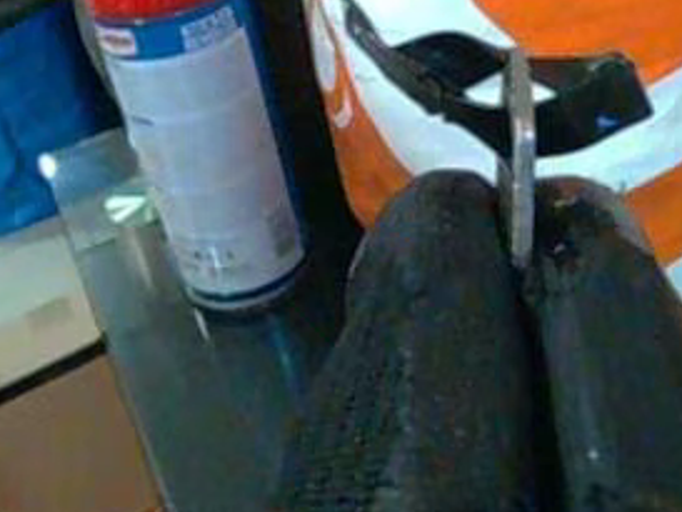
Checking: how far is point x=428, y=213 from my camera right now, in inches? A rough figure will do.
I'd say 3 in.
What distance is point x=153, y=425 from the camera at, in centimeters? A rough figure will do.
42 cm.
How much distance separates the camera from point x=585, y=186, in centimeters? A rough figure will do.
I'd estimate 9 cm.
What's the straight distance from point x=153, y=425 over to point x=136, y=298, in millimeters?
About 76 mm, straight-line.
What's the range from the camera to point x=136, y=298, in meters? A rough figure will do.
The depth is 0.47 m.
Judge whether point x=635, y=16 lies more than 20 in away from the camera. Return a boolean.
false
